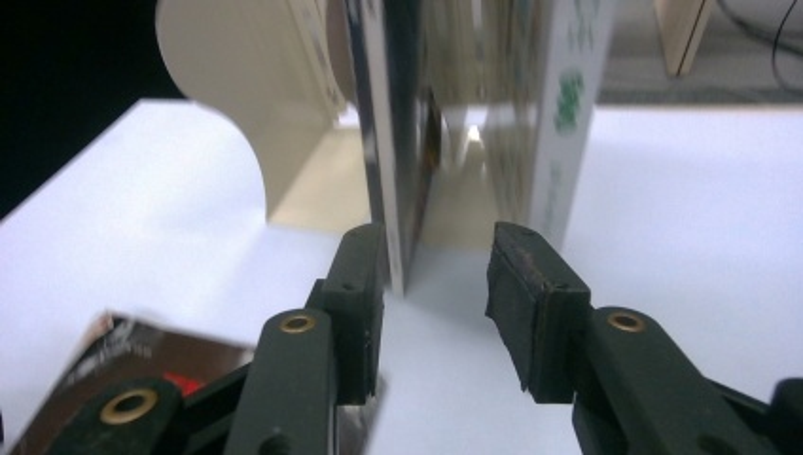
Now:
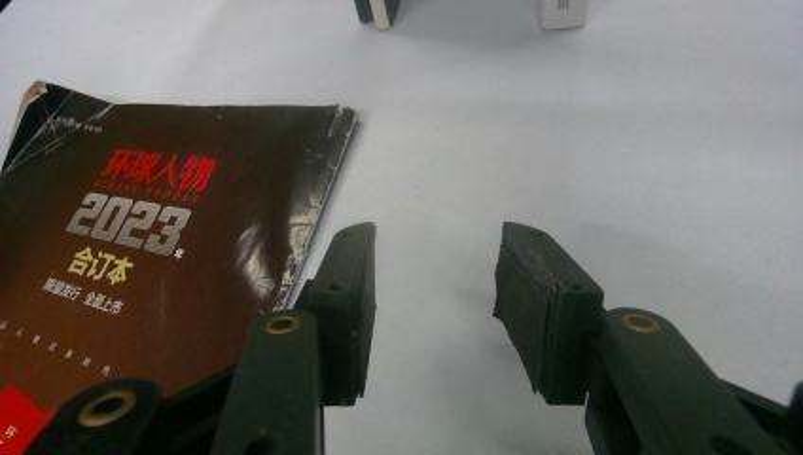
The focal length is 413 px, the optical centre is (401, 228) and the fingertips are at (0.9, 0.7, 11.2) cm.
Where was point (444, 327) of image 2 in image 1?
out of view
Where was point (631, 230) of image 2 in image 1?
out of view
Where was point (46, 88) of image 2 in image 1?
[113, 323]
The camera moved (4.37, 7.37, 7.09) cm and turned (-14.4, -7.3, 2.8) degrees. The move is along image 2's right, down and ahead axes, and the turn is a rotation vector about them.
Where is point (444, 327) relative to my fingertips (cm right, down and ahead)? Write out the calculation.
In image 1: out of view, so can't triangulate
Depth: about 12.7 cm
Right of the camera = (x - centre x) * depth / focal length = (444 - 401) * 12.7 / 413 = 1.3 cm
Down from the camera = (y - centre y) * depth / focal length = (327 - 228) * 12.7 / 413 = 3.0 cm
Offset = (right, down, depth) - fingertips = (1.3, 3.0, 12.7) - (0.9, 0.7, 11.2) = (0.4, 2.3, 1.5) cm
Between the fingers? no
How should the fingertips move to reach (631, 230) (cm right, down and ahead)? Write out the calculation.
In image 1: out of view, so can't triangulate
Depth: about 12.3 cm
Right of the camera = (x - centre x) * depth / focal length = (631 - 401) * 12.3 / 413 = 6.8 cm
Down from the camera = (y - centre y) * depth / focal length = (230 - 228) * 12.3 / 413 = 0.1 cm
Offset = (right, down, depth) - fingertips = (6.8, 0.1, 12.3) - (0.9, 0.7, 11.2) = (5.9, -0.6, 1.1) cm
Between the fingers? no
